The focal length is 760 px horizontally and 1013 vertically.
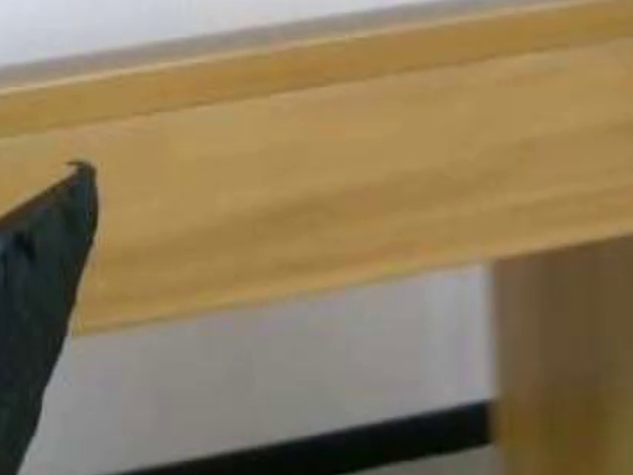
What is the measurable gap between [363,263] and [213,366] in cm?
74.4

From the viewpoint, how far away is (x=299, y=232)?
35.6cm

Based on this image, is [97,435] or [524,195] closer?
[524,195]

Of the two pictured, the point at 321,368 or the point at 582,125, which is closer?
the point at 582,125

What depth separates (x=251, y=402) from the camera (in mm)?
1089

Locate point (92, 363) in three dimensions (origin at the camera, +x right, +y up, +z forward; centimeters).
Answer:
(-30.8, -13.0, 106.3)

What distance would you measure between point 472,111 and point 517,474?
1.401 ft

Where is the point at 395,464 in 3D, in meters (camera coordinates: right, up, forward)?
(0.116, -0.248, 1.113)

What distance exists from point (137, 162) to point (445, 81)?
144mm

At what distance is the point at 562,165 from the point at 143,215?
200 mm

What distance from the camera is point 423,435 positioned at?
110.8cm

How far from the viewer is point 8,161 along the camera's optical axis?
339mm

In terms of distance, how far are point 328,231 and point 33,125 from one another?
0.448ft

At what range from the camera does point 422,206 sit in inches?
14.17

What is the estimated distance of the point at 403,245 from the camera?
0.36m

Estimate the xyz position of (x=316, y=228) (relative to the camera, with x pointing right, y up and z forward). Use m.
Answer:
(0.000, 0.003, 0.357)

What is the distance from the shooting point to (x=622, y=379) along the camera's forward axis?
0.47 metres

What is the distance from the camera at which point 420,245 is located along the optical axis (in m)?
0.36

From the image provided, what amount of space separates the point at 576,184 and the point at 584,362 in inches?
7.68

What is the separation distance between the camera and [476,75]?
35.3 cm
